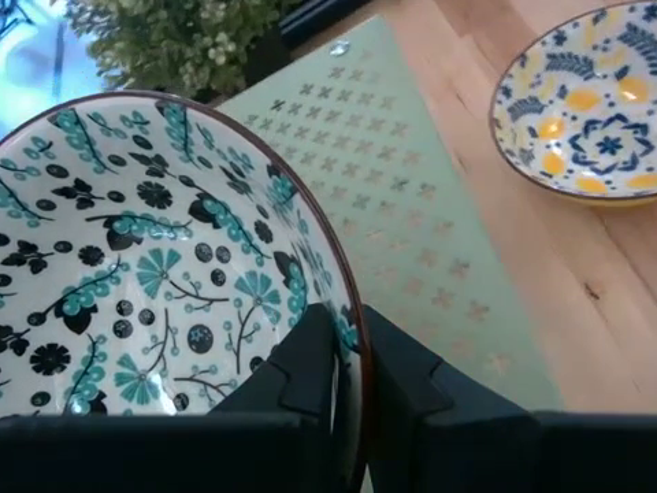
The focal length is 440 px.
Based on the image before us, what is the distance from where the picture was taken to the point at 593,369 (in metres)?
0.238

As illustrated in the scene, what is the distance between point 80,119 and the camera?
11.8 cm

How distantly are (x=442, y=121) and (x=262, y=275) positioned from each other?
24.8 centimetres

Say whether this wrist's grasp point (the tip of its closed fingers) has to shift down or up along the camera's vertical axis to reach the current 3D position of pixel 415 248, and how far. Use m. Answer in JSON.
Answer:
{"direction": "up", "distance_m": 0.020}

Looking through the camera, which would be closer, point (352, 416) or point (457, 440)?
point (457, 440)

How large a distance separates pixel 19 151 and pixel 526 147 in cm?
25.9

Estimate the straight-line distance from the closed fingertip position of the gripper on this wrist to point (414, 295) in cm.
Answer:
4.9

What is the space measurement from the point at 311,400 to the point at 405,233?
107mm

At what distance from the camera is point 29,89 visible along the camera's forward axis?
2455 millimetres

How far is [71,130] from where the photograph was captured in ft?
0.400

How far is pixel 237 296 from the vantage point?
139 millimetres

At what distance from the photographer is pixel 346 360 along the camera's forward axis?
8.8 cm

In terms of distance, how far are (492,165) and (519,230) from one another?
5.2 cm

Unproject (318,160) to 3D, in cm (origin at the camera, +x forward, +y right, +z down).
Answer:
(19.1, -0.5, -3.7)

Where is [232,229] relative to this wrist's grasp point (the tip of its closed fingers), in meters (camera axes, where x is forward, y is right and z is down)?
(0.026, -0.033, -0.026)

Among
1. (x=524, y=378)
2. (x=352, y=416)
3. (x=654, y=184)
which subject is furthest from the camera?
(x=654, y=184)

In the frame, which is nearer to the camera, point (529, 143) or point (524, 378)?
point (524, 378)

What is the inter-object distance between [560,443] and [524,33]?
366mm

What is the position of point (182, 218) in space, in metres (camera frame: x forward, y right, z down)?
(0.143, -0.048, -0.009)

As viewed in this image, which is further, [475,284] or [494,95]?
[494,95]

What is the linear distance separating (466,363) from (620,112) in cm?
22.1

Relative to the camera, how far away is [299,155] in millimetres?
197

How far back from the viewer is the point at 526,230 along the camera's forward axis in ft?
0.917

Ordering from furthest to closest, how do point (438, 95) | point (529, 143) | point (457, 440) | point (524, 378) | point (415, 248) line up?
point (438, 95), point (529, 143), point (415, 248), point (524, 378), point (457, 440)

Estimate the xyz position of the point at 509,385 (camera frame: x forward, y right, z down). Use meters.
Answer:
(0.130, 0.052, 0.040)

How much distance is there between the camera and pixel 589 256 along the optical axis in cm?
25.9

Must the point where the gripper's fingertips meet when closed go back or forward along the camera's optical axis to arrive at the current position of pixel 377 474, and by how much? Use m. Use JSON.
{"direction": "back", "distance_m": 0.029}
